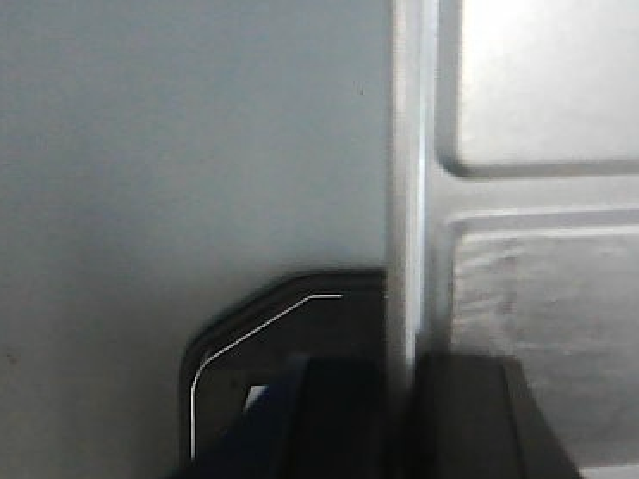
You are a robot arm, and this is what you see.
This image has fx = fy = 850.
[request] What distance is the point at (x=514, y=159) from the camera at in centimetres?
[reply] 11.9 cm
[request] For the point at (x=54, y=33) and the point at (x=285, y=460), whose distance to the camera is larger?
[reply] the point at (x=54, y=33)
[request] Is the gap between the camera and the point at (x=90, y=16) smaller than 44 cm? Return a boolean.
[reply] false
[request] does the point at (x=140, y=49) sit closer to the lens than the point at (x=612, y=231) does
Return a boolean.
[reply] false
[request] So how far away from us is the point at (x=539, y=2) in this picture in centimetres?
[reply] 11.3 cm
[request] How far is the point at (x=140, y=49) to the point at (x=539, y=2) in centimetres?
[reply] 86.5 cm
